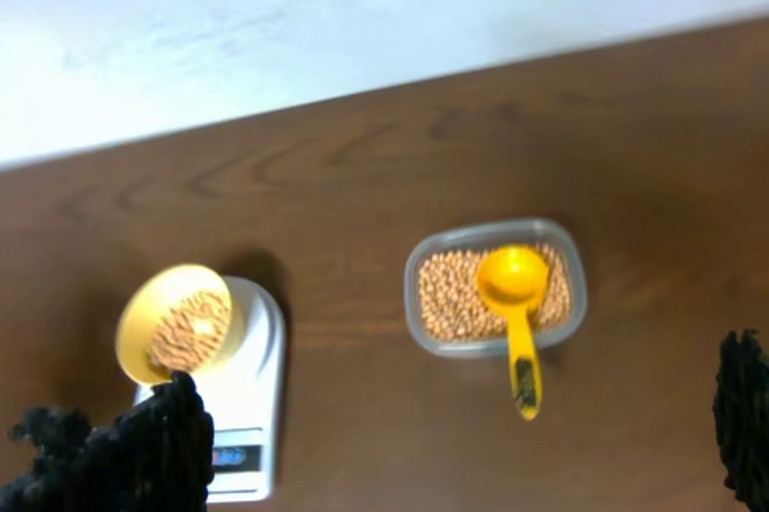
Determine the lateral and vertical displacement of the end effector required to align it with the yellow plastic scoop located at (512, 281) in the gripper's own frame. Right by 6.3 centimeters / down by 17.4 centimeters
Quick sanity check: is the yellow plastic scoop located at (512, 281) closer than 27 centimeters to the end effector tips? No
